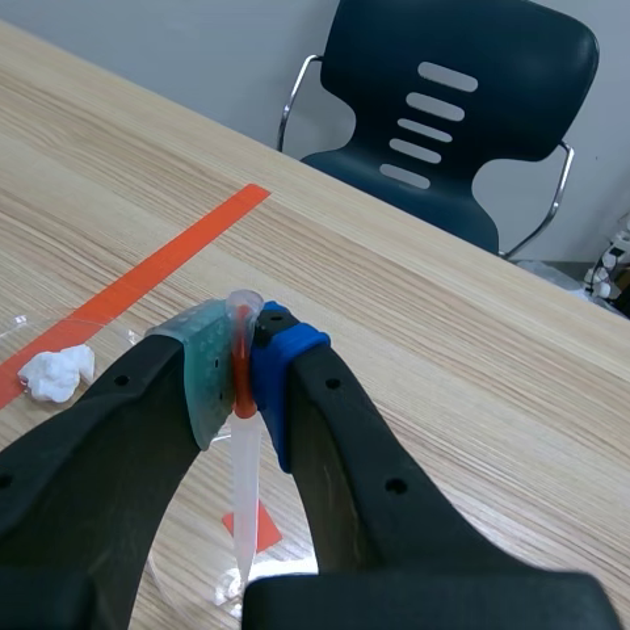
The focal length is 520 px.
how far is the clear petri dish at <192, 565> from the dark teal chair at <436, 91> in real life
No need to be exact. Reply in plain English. It comes to 36 inches.
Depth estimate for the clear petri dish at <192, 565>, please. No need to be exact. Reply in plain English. 8 inches, roughly.
